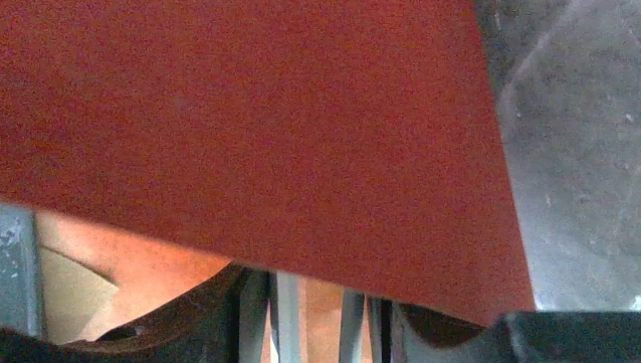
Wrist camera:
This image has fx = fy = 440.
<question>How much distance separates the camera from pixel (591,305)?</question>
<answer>15.9 centimeters</answer>
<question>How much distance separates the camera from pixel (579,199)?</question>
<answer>14.4 centimeters</answer>
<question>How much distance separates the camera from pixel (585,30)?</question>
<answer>11.5 centimeters</answer>
